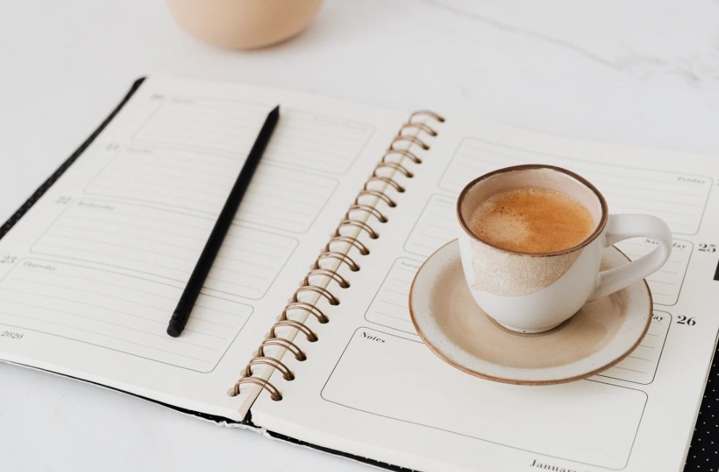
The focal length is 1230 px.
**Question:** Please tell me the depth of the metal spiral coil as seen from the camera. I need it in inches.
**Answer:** 23.8

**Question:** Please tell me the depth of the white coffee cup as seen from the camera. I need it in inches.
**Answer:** 20.3

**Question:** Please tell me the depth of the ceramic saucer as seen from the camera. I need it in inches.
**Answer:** 21.3

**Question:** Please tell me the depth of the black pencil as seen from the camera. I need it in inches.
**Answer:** 25.0

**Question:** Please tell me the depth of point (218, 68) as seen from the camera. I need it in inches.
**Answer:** 31.7

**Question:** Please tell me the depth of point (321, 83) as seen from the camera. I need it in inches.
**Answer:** 30.8

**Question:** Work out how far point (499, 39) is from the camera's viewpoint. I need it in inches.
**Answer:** 31.8

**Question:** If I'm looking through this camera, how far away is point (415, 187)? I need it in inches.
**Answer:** 25.6

